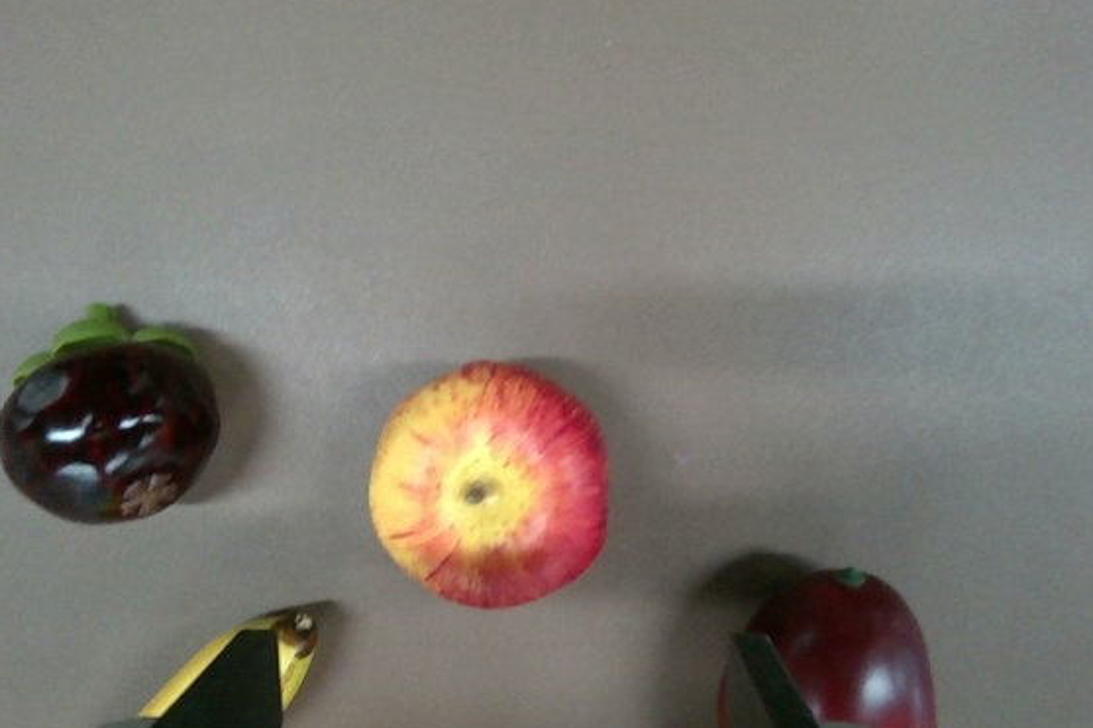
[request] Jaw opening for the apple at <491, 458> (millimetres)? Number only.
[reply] 67
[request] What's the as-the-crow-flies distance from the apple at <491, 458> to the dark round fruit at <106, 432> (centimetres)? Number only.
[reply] 11.4
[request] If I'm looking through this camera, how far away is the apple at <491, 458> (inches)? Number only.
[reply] 8.3
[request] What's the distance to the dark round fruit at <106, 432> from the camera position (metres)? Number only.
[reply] 0.221
